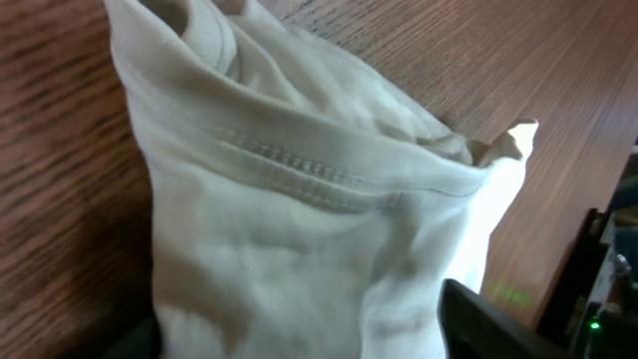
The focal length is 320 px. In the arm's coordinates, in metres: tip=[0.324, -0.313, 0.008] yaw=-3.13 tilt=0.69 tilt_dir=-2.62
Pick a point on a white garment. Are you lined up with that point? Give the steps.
White garment: pixel (331, 203)
Going straight down, the gripper lands at: (314, 293)
Offset right in the image ≈ 0.007 m
Offset up in the image ≈ 0.026 m
Image right, in the arm's axes = (cos(yaw), sin(yaw)) = (cos(-3.13), sin(-3.13)) = (-1.000, -0.012)
Image up, in the arm's axes = (-sin(yaw), cos(yaw)) = (0.012, -1.000)
Move = offset right × image right + offset up × image up = 0.007 × (-1.000, -0.012) + 0.026 × (0.012, -1.000) = (-0.007, -0.026) m
Target = tip + move = (0.324, -0.313) + (-0.007, -0.026) = (0.317, -0.339) m
Length of the move = √((-0.007)² + (-0.026)²) = 0.027 m
Lined up (within 0.02 m)? 0.027 ≥ 0.02, so no
